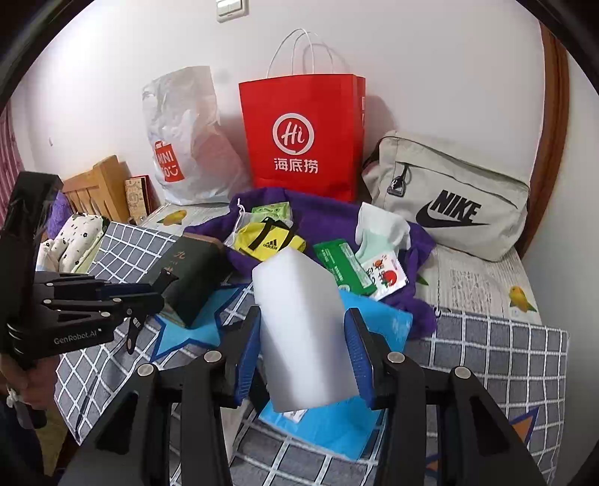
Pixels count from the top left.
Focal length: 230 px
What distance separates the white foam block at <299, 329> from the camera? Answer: The white foam block at <299, 329> sits about 10.5 centimeters away.
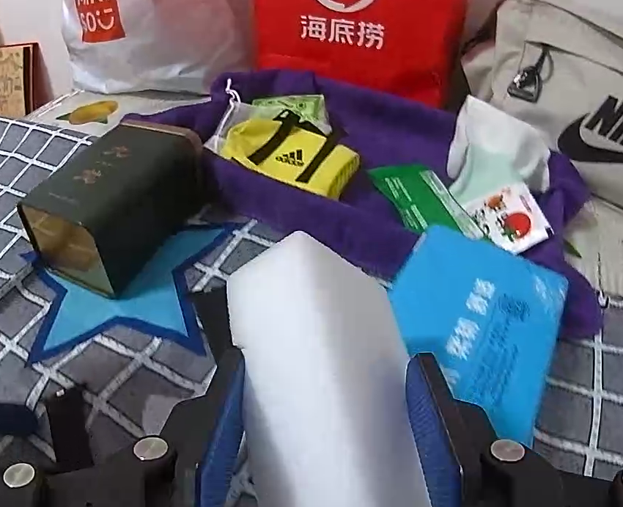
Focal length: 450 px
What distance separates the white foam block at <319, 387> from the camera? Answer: The white foam block at <319, 387> sits about 11.1 centimeters away.
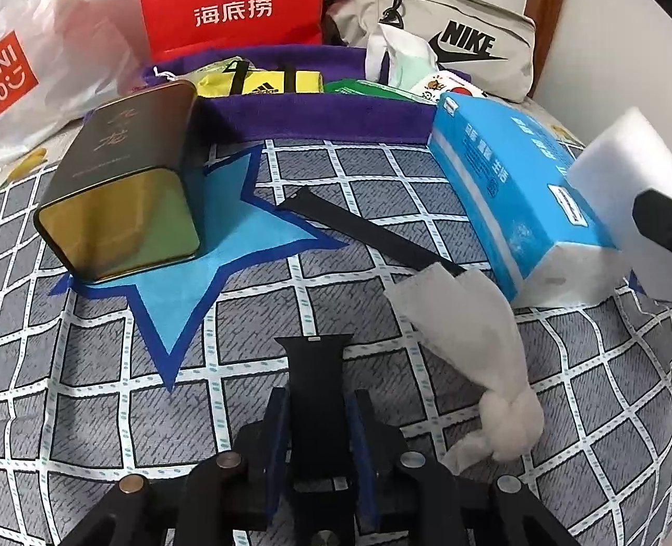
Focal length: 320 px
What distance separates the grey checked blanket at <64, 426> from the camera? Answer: The grey checked blanket at <64, 426> sits about 9.0 centimeters away.
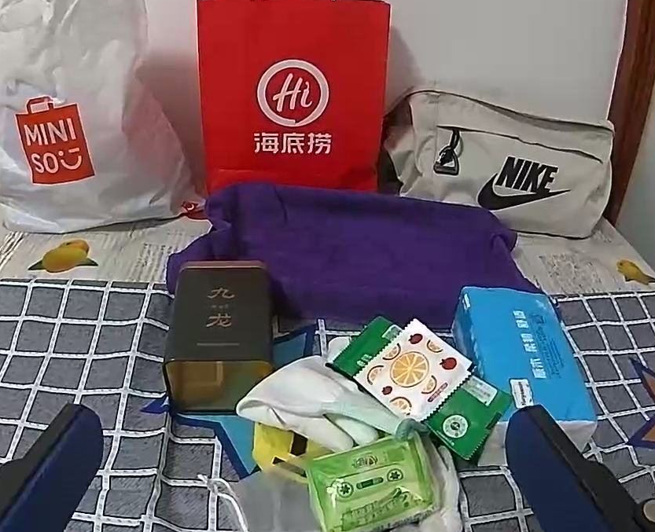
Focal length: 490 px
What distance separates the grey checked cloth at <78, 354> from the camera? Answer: The grey checked cloth at <78, 354> sits about 38.3 centimeters away.
